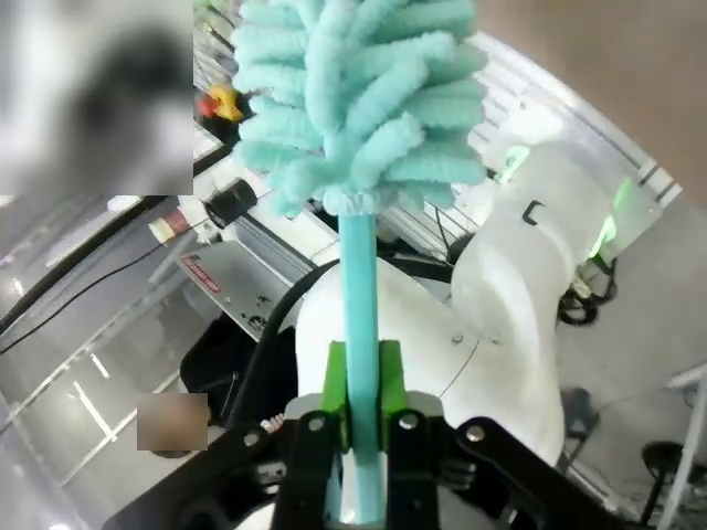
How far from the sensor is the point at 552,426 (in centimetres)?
29.0

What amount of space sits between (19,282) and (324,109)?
376.5 cm

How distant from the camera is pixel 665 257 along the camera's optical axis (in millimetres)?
1053

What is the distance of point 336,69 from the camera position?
0.283 feet

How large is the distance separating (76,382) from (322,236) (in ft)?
8.56

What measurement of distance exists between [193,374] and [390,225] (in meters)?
0.97

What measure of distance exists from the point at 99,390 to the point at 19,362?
2.446 feet

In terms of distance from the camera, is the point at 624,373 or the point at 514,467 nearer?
the point at 514,467

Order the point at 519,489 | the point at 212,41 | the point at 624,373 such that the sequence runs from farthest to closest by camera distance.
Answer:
the point at 624,373 → the point at 212,41 → the point at 519,489

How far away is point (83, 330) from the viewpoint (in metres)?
2.54

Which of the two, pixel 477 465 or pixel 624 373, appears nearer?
pixel 477 465

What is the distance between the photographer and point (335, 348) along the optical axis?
0.14 m

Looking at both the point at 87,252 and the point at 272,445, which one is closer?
the point at 272,445

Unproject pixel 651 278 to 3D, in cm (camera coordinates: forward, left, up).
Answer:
(114.3, -104.3, -1.7)

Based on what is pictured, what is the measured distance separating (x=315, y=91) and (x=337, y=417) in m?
0.09

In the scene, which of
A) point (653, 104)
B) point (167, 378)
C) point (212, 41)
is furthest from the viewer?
point (167, 378)

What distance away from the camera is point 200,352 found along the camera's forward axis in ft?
4.62

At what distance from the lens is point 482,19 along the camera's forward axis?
292 millimetres

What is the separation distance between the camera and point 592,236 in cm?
40.6

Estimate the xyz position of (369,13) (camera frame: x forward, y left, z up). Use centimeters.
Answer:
(8.3, -0.3, 6.3)

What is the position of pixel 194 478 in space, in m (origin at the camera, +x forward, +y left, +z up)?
(0.082, 0.038, -0.049)

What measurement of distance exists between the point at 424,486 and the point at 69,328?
10.806ft

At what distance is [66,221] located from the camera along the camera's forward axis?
3.01 meters
